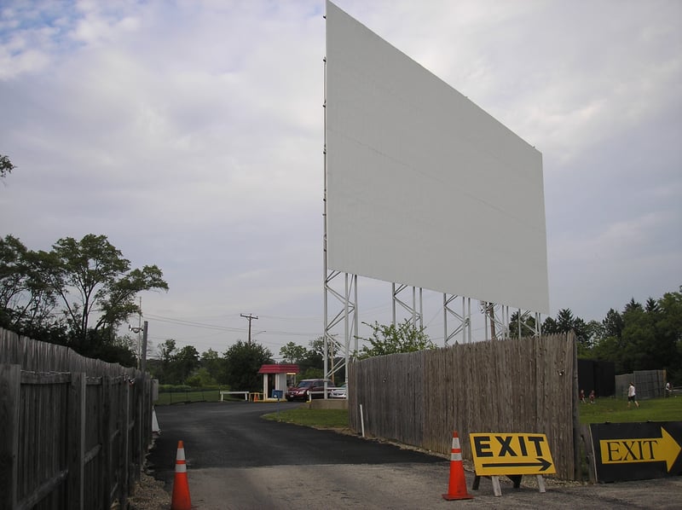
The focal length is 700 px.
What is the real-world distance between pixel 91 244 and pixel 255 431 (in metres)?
38.4

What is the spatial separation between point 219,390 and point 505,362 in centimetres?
6473

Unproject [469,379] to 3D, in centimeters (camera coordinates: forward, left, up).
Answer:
(1458, -269, -262)

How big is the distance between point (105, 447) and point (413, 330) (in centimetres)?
2095

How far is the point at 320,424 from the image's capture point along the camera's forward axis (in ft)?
86.7

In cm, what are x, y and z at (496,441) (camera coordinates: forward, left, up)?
(1041, -233, -279)

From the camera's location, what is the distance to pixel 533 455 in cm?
1058

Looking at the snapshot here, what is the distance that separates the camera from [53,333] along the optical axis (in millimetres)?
49125

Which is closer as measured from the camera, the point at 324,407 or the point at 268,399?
the point at 324,407

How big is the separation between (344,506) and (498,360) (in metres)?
5.24

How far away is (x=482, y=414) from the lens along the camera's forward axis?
45.7ft

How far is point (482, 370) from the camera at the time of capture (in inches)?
552

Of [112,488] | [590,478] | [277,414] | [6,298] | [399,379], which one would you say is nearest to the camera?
[112,488]

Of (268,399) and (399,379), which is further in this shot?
(268,399)

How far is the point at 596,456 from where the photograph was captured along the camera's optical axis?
1096cm

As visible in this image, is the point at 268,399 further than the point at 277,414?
Yes

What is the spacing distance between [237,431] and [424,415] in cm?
835

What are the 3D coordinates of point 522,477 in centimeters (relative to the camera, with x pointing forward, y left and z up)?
(1121, -292, -358)

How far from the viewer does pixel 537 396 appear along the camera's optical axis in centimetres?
1218

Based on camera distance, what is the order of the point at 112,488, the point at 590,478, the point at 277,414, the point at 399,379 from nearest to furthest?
the point at 112,488
the point at 590,478
the point at 399,379
the point at 277,414

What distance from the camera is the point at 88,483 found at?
6.80 meters

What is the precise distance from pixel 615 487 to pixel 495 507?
2.57 m

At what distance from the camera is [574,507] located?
355 inches
